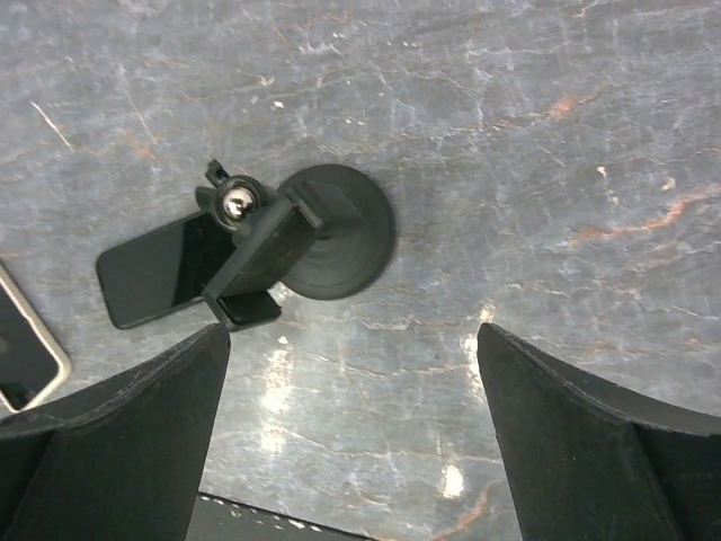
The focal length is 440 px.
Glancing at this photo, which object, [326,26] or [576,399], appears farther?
[326,26]

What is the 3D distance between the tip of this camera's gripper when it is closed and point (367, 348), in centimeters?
22.1

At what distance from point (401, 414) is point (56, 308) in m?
0.343

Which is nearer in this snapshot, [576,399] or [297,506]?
[576,399]

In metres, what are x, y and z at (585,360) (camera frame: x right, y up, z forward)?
(0.173, -0.068, 0.334)

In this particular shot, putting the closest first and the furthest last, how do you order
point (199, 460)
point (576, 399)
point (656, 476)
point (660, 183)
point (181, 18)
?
point (656, 476)
point (576, 399)
point (199, 460)
point (660, 183)
point (181, 18)

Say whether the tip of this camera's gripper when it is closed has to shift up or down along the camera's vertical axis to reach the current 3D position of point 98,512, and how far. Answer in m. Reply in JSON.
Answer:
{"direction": "down", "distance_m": 0.020}

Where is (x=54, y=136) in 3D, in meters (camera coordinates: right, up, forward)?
(-0.295, 0.131, 0.423)

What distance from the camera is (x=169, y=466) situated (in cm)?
10.2

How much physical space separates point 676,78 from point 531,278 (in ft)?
0.594

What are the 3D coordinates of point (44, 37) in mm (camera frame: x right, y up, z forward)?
(-306, 228, 426)

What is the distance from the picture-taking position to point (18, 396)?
16.43 inches

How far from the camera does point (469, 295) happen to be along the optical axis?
1.150 ft

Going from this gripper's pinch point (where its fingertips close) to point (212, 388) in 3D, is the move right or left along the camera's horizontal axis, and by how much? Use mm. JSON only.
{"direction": "left", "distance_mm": 42}

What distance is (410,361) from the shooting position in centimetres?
35.9

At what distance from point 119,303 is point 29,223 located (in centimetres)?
13.6

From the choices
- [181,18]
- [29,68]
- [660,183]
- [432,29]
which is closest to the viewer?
[660,183]

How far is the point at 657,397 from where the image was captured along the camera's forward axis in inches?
12.78

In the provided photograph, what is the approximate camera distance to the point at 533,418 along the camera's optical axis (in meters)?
0.102

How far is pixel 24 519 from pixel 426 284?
1.031 feet

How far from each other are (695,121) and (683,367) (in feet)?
0.597

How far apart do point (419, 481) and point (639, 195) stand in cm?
28.1

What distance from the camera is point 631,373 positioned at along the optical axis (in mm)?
328

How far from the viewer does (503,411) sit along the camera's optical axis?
0.122 meters

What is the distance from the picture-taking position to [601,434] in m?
0.074

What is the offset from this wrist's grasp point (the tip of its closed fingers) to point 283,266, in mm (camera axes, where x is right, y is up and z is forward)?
(-33, 23, 57)
